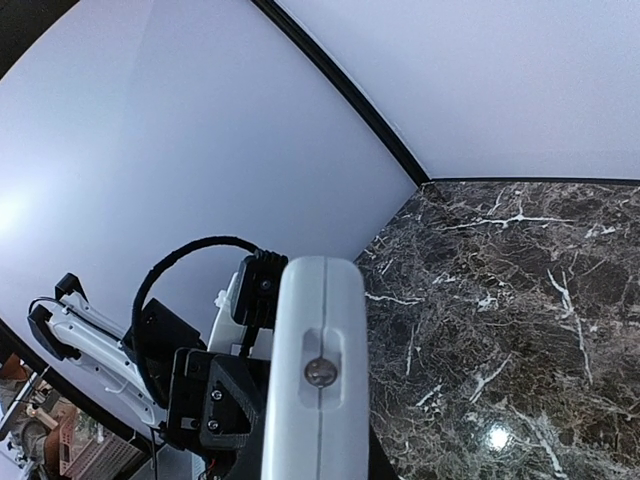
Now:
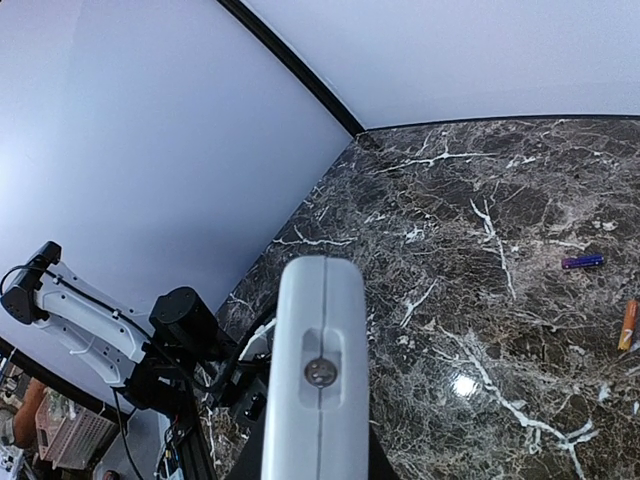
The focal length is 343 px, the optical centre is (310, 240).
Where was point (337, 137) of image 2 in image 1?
[401, 185]
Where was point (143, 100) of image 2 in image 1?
[205, 131]
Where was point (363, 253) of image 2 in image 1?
[431, 317]
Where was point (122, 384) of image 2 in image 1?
[157, 426]
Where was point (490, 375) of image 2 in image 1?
[561, 462]
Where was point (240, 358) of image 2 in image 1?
hidden
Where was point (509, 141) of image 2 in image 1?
[587, 207]
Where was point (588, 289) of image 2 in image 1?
out of view
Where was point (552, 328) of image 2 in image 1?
[627, 417]
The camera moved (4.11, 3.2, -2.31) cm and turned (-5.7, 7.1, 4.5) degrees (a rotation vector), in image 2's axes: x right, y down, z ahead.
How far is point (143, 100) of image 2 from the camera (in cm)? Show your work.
Match in image 1: (205, 131)
Lens distortion: too large to triangulate
Depth by eye ≈ 65.9 cm
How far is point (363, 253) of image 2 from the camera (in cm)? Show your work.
Match in image 1: (431, 317)
Lens distortion: too large to triangulate
Depth by eye ≈ 52.3 cm
